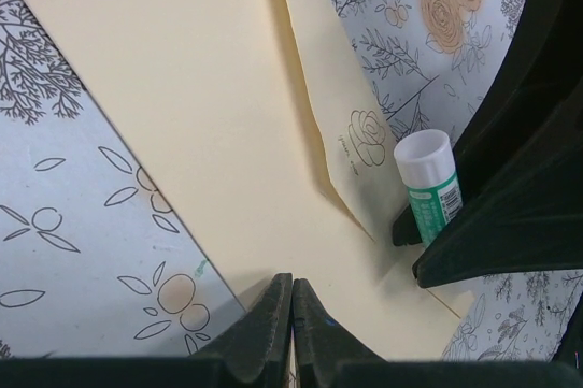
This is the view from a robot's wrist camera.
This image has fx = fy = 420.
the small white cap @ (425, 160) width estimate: 0.019 m
